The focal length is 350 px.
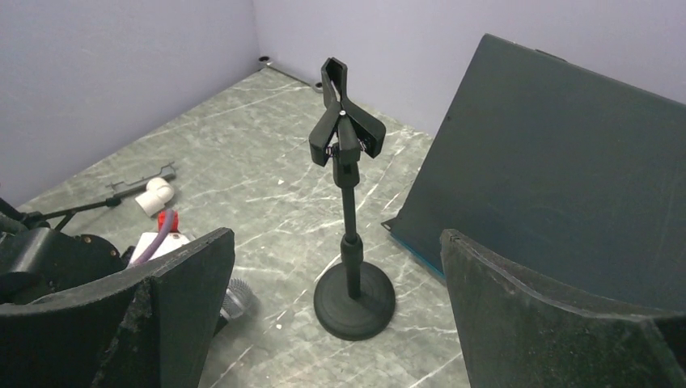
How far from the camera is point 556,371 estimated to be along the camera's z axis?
6.5 cm

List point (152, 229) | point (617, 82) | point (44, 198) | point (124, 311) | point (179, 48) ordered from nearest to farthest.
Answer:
1. point (124, 311)
2. point (617, 82)
3. point (152, 229)
4. point (44, 198)
5. point (179, 48)

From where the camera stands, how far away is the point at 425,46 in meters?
0.593

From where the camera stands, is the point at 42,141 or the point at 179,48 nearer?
the point at 42,141

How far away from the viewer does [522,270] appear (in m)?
0.098

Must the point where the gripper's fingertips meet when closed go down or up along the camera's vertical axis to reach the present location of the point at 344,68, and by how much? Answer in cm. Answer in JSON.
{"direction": "up", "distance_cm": 10.5}

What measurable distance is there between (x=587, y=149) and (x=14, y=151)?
85.8 centimetres

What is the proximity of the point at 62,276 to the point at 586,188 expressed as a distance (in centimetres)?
45.1

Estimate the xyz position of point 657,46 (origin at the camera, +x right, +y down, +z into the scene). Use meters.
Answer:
(0.351, -0.166, 0.396)

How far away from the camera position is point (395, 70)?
0.667 m

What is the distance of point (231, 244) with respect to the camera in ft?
0.487

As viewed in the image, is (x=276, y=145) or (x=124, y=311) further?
(x=276, y=145)

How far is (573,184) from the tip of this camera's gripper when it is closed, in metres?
0.310

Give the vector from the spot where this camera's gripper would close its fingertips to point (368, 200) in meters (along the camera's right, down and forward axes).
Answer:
(0.038, -0.004, 0.442)

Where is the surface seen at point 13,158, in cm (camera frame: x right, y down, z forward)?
(-58.9, -5.9, 60.9)

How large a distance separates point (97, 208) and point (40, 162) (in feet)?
0.539

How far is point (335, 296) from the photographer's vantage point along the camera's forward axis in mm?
466

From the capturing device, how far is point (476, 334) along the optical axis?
106mm

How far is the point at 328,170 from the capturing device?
25.14 inches

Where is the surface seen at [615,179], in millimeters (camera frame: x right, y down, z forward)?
(252, -13, 329)

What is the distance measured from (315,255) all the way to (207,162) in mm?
300

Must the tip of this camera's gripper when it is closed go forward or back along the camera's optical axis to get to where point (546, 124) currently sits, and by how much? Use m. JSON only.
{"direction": "forward", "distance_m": 0.210}

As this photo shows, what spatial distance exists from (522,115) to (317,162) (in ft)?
0.830

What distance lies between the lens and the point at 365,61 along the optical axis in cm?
70.2

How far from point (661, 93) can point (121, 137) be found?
2.992 feet

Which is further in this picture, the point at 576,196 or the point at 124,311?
the point at 576,196

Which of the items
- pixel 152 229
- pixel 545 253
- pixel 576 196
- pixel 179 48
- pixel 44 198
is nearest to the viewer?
pixel 576 196
